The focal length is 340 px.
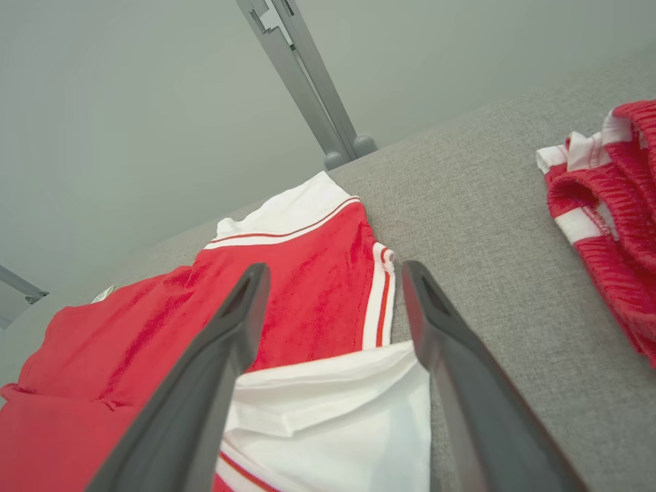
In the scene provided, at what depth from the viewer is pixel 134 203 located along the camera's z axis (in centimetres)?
67.1

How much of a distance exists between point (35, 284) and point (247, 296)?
42.06 inches

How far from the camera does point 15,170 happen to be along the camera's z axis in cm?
60.6

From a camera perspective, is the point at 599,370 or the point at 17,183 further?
the point at 17,183

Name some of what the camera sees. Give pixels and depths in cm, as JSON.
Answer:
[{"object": "folded white sleeve", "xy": [336, 403], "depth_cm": 16.0}, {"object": "grey post", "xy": [303, 75], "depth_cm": 51.1}]

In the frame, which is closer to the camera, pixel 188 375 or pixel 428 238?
pixel 188 375

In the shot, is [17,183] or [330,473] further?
[17,183]

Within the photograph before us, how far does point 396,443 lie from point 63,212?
809 millimetres

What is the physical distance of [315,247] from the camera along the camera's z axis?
0.786 feet

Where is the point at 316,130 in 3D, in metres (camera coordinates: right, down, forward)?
(-0.019, -0.198, 0.574)

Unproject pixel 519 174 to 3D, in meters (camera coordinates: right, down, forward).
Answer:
(0.124, -0.046, 0.217)

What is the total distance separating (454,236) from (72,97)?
24.46 inches

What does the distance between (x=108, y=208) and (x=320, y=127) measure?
0.468 meters

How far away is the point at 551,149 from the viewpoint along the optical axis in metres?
0.205

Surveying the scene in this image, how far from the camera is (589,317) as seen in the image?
0.480 feet

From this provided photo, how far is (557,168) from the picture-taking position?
0.194 metres

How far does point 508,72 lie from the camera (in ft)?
1.627

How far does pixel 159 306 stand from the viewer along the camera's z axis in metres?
0.272
